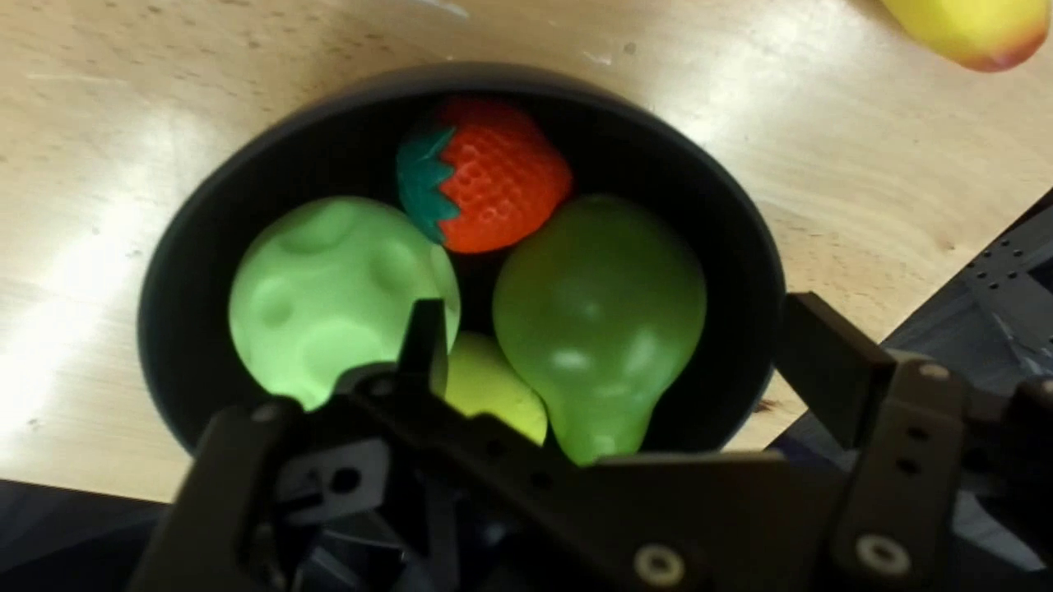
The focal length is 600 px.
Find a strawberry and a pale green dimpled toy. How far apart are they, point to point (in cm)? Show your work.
Strawberry: pixel (498, 177), depth: about 15.1 cm
Pale green dimpled toy: pixel (330, 279), depth: about 15.0 cm
Gap in the image plane: about 4.9 cm
Depth gap = 15.1 - 15.0 = 0.1 cm
Distance = sqrt(gap in the image plane^2 + depth gap^2) = sqrt(4.9^2 + 0.1^2) = 4.9 cm
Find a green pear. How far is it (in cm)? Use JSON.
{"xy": [601, 313], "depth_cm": 16.3}
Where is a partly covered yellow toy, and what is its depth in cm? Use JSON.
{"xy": [494, 382], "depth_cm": 18.4}
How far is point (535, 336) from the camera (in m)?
0.171
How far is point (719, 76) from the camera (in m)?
0.182
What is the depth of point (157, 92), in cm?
17.2
